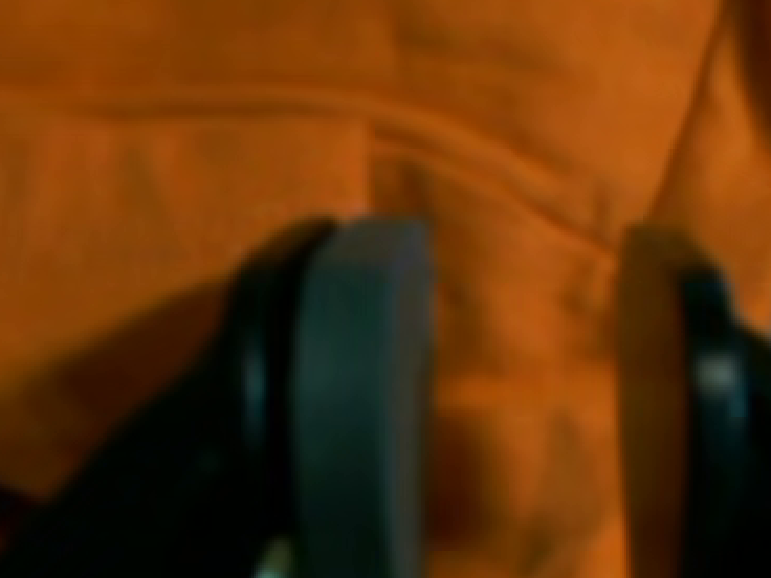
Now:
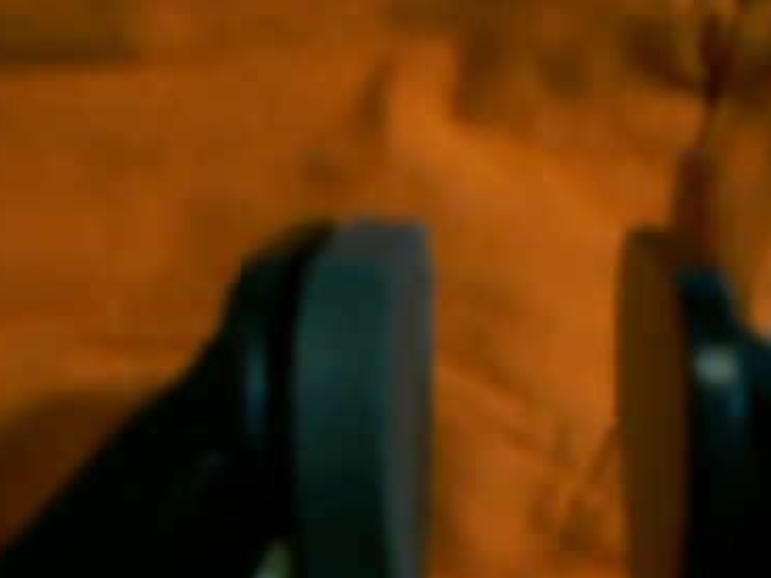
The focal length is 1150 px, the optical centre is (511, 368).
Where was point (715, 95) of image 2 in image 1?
out of view
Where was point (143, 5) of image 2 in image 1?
out of view
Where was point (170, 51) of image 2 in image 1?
out of view
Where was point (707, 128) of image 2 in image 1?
out of view
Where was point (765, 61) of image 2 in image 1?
out of view
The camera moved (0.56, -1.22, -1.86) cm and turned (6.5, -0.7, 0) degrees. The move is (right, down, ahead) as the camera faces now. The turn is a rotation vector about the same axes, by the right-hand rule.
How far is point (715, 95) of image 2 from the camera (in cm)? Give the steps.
Same point in image 1: out of view, so can't triangulate
Estimated depth ≈ 16.6 cm
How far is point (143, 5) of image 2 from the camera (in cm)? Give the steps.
Same point in image 1: out of view, so can't triangulate
Estimated depth ≈ 17.0 cm
